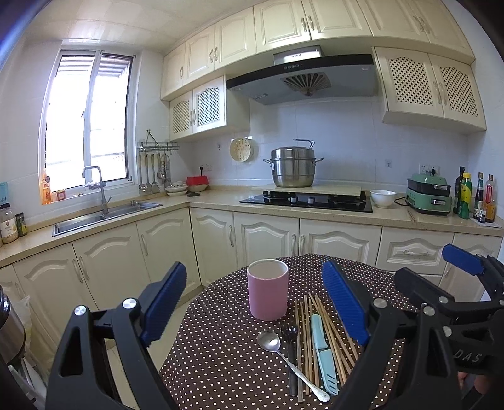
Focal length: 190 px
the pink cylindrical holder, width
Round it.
3 inches
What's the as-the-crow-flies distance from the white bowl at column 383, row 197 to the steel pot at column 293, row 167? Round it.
20 inches
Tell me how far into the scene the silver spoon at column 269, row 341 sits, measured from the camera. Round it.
11 inches
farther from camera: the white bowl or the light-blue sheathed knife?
the white bowl
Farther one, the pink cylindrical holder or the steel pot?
the steel pot
